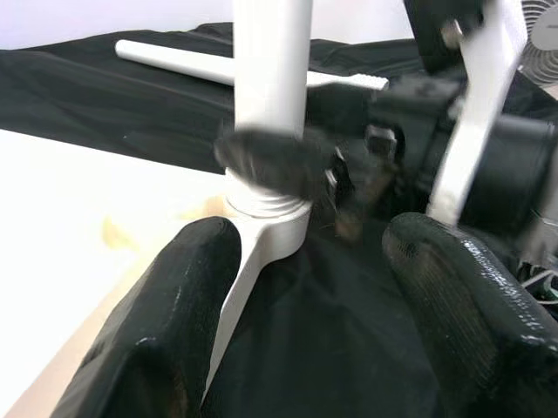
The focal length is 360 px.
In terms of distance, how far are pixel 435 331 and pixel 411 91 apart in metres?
0.087

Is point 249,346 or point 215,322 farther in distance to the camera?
point 249,346

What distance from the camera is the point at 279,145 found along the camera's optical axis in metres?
0.139

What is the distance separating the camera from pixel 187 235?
8.2 cm

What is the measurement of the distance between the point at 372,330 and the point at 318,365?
0.037 metres

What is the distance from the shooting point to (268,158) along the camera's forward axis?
0.465 ft

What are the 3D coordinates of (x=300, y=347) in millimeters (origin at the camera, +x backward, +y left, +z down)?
(-188, -10, 74)

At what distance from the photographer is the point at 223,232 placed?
88 millimetres

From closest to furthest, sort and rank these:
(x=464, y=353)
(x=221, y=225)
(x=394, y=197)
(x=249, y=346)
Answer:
(x=464, y=353) < (x=221, y=225) < (x=394, y=197) < (x=249, y=346)

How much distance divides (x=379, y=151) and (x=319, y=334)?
11.1 cm

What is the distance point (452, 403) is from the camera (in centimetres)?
7.1

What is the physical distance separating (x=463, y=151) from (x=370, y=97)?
0.041 metres

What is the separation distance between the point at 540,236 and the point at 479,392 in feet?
0.254

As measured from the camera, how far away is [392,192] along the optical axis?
0.131 meters

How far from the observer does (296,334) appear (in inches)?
7.60

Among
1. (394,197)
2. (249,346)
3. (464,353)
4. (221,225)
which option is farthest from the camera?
(249,346)

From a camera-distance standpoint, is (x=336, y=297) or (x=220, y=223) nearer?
(x=220, y=223)

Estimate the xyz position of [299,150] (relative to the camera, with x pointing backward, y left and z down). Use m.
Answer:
(-0.135, -0.007, -0.022)

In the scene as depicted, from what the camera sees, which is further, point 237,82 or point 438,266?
point 237,82

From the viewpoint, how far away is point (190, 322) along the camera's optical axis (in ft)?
0.207

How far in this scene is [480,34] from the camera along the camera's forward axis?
0.101 meters

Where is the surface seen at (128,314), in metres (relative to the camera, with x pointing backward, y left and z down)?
(-0.060, 0.026, 0.018)

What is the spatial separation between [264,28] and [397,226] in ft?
0.315
